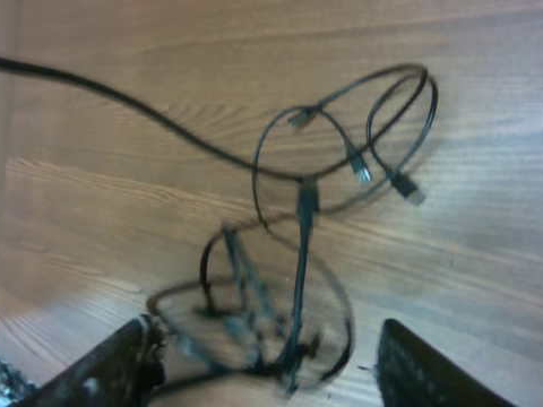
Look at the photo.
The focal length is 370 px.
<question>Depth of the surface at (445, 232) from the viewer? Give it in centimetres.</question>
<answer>About 35.3 centimetres</answer>
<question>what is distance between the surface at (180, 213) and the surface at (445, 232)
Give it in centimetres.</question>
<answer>About 34.7 centimetres</answer>
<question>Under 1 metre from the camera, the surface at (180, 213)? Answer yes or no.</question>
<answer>Yes</answer>
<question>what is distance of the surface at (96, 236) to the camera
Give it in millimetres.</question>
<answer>About 627 millimetres</answer>
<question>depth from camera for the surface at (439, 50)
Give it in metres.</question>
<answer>About 0.358 metres</answer>
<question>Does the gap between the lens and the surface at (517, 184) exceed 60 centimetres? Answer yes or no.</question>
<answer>No</answer>
